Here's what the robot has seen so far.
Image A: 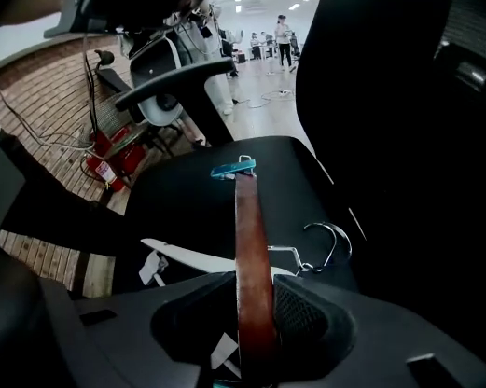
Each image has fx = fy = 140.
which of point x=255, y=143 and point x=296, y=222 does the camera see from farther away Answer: Point x=255, y=143.
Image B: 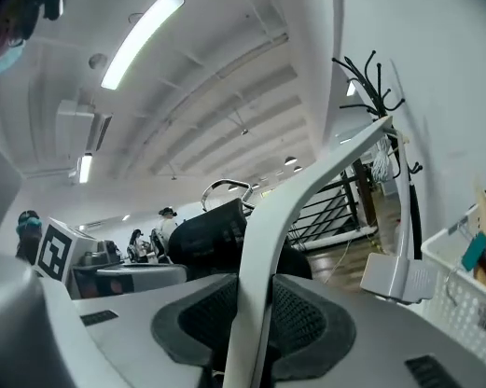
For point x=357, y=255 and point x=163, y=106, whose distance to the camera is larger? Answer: Point x=163, y=106.
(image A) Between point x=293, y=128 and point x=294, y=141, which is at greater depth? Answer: Point x=293, y=128.
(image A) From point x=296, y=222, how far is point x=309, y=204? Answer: Around 1.6 inches.
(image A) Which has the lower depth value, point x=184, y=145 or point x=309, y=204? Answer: Point x=309, y=204.
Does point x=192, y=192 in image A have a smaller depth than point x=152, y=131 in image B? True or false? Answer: True.
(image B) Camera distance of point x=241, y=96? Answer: Around 121.2 inches.
